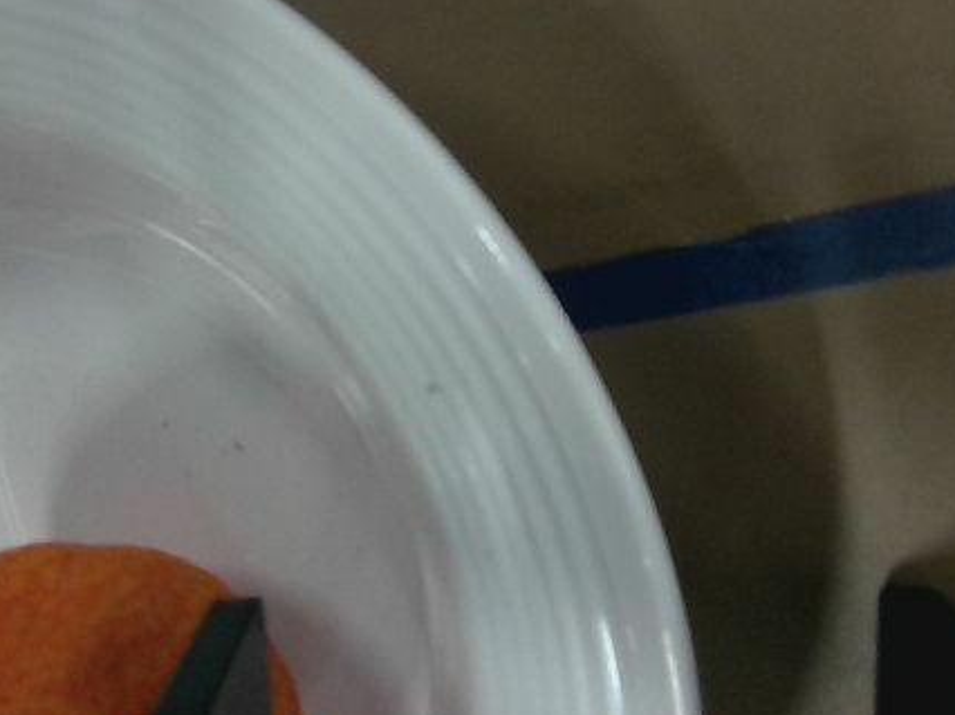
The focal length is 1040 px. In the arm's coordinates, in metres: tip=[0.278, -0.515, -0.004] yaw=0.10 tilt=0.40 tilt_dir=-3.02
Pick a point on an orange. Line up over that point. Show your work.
Orange: at (36, 682)
Where the gripper would land: (563, 619)
Gap right in the picture: about -0.053 m
Gap up in the picture: about 0.006 m (measured in the arm's xy plane; from this camera angle, the point appears below the landing spot)
Picture right, in the arm's axes = (cos(yaw), sin(yaw)) = (cos(0.10), sin(0.10)) = (0.995, 0.100)
Picture up, in the arm's axes = (-sin(yaw), cos(yaw)) = (-0.100, 0.995)
Move = gap right * picture right + gap up * picture up = -0.053 * (0.995, 0.100) + 0.006 * (-0.100, 0.995) = (-0.053, 0.001) m
Goal = tip + move = (0.278, -0.515) + (-0.053, 0.001) = (0.225, -0.514) m
Distance to move = sqrt((-0.053)^2 + 0.001^2) = 0.053 m
Lined up to begin with (within 0.02 m)? 0.053 >= 0.02, so no
